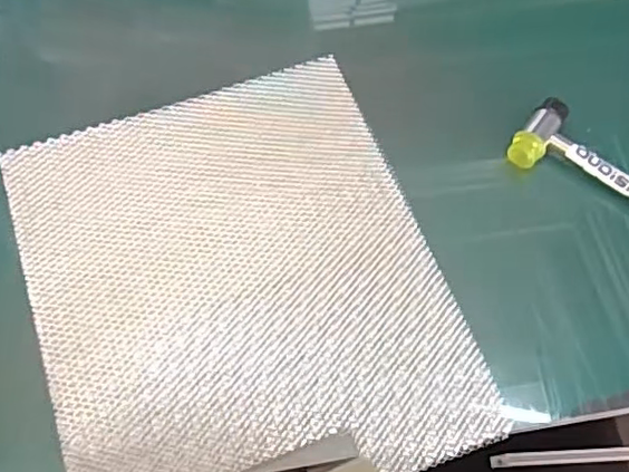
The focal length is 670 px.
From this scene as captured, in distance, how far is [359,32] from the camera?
4.130 feet

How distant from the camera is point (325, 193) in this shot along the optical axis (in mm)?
512

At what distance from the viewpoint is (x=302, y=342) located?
1.532ft

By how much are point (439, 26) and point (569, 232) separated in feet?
1.377

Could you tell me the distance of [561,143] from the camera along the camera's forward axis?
0.514 metres

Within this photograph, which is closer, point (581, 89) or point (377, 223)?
point (377, 223)

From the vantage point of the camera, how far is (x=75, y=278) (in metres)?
0.482

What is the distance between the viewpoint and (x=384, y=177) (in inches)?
20.09

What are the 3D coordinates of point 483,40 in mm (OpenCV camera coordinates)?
(283, -325, 1108)

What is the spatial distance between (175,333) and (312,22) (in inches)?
38.50

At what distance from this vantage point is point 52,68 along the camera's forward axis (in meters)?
0.717

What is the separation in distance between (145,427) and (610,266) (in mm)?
766

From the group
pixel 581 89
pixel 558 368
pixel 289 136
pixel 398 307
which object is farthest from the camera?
pixel 558 368

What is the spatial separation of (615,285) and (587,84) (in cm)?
29.5

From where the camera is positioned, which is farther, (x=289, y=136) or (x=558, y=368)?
(x=558, y=368)

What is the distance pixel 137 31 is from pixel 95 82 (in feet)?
0.231

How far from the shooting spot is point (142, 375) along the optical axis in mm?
457

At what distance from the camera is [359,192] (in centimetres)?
50.9

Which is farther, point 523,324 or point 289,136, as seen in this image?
point 523,324

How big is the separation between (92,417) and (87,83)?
421 millimetres

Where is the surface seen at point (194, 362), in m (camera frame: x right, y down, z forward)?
(-0.082, 0.087, 0.463)

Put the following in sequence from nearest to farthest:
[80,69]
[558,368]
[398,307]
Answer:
[398,307], [80,69], [558,368]

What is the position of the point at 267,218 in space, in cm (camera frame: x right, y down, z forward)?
(-3.5, -1.3, 50.4)
